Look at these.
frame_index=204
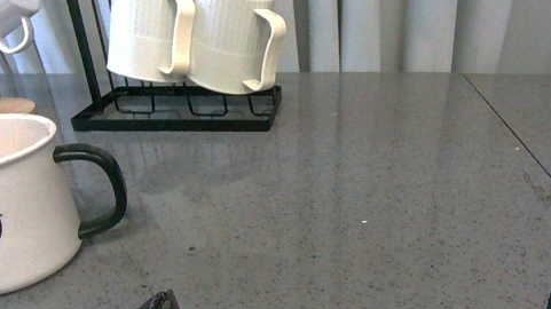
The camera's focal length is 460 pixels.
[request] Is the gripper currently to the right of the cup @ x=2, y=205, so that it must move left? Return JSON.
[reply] {"value": true}
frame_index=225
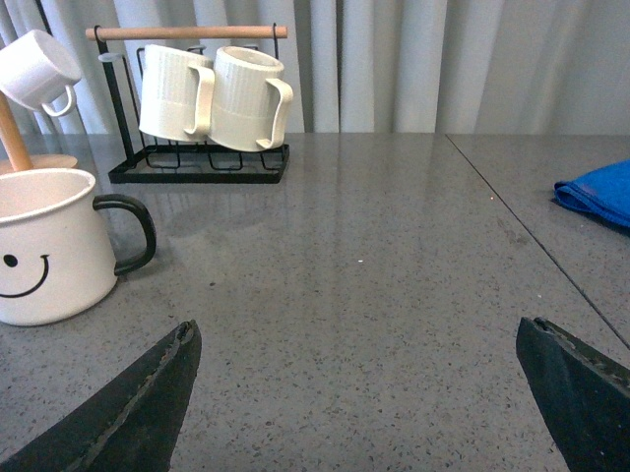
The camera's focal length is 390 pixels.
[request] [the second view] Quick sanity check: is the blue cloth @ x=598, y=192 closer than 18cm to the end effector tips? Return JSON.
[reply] {"value": false}
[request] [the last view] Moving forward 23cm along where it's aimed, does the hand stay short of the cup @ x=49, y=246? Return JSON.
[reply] {"value": false}
